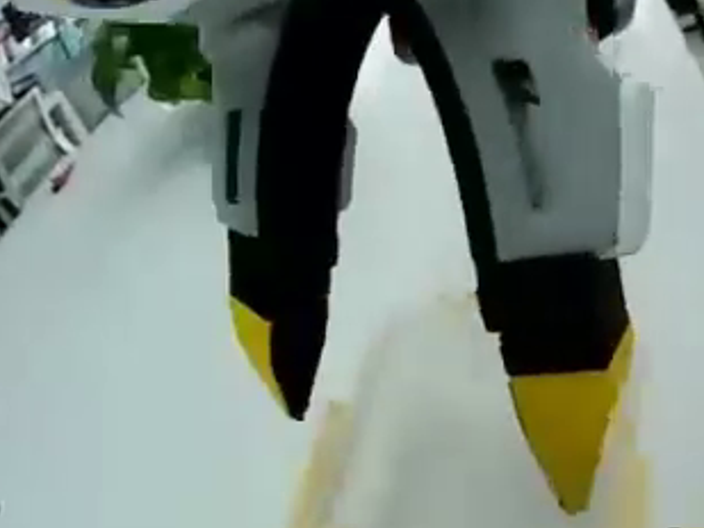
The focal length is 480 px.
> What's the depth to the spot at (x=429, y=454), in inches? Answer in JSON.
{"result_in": 8.9}
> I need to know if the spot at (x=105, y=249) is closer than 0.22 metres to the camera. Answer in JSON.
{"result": false}
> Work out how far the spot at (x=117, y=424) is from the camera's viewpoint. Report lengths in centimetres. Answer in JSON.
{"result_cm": 32.7}
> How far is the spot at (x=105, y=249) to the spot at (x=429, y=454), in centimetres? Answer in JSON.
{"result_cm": 47.2}
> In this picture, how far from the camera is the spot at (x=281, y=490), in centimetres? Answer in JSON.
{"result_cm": 24.3}
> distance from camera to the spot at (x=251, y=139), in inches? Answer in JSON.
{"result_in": 4.9}
